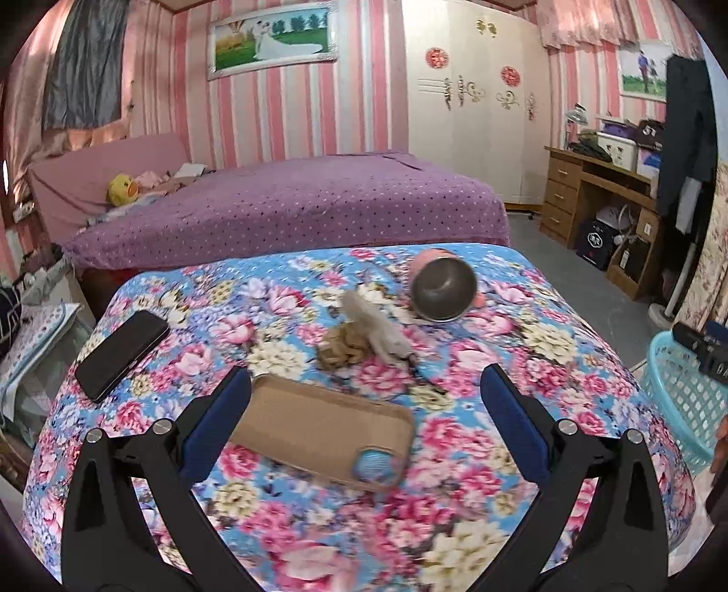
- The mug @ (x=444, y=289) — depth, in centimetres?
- Roughly 31.2 cm.
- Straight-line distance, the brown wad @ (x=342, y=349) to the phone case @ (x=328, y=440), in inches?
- Roughly 3.4 in.
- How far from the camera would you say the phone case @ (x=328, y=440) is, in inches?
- Roughly 7.6 in.
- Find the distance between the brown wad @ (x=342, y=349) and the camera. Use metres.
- Roughly 0.252 m.
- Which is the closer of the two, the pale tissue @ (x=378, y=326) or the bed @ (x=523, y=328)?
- The pale tissue.
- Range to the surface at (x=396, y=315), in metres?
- Roughly 0.318 m.
